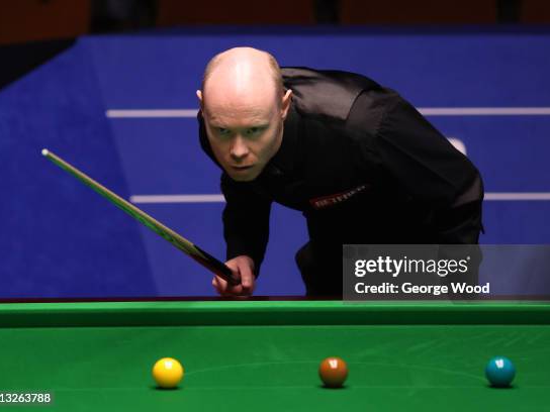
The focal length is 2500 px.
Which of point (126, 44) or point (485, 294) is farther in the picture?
point (126, 44)

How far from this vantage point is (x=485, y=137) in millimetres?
10262

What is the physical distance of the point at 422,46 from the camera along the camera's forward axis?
10450 millimetres

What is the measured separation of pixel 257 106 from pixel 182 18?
6.84m

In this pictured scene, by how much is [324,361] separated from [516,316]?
826mm

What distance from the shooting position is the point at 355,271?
559 centimetres

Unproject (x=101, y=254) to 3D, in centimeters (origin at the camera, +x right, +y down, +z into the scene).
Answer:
(-69, 20, 993)

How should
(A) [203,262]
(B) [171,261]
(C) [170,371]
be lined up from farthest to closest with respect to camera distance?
(B) [171,261]
(A) [203,262]
(C) [170,371]

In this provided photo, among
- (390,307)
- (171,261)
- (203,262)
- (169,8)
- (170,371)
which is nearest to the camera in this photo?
(170,371)

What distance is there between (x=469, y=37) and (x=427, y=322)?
5677 mm

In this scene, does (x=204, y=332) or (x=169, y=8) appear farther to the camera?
(x=169, y=8)

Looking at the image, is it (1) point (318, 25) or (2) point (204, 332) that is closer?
(2) point (204, 332)

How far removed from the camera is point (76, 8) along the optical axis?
11903 millimetres

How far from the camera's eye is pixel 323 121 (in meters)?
6.02

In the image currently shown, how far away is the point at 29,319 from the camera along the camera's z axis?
4846 millimetres

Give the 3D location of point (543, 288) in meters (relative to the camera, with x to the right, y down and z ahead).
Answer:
(0.60, 0.18, 5.59)

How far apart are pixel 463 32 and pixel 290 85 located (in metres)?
4.47

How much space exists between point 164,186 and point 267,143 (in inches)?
177

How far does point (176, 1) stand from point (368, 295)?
23.9 ft

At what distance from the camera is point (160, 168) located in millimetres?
10174

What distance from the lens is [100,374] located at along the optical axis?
4.38 meters

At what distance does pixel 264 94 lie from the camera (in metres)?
5.48

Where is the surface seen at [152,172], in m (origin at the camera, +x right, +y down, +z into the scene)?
(-0.50, -0.14, 10.16)
